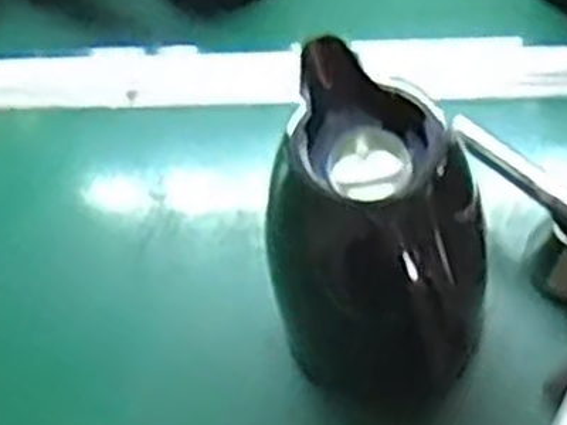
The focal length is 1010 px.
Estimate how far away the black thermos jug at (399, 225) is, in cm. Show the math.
Opposite edges: (345, 41), (345, 397)
Actual size ≈ 19.6 cm
Apparent size = 397 − 41 = 356 px
Distance from the camera = focal length × actual size / apparent size = 1010 × 19.6 / 356 = 55.6 cm
